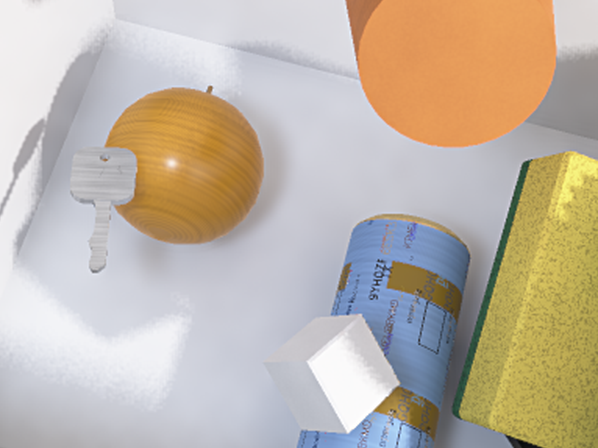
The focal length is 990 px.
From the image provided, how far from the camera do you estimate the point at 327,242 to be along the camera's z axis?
47.9cm

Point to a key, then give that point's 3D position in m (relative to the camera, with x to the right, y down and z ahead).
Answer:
(102,191), at (-0.081, -0.013, 0.401)

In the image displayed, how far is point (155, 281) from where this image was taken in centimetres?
46.4

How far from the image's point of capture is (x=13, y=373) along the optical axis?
441 millimetres

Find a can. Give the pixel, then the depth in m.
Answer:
(417, 341), 0.410 m

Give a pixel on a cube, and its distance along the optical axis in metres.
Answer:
[331,373], 0.361 metres

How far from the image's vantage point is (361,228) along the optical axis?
0.441 meters

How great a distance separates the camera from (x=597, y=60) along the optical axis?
0.455 m

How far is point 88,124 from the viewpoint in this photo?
1.619 ft

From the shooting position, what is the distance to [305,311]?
46.5 cm
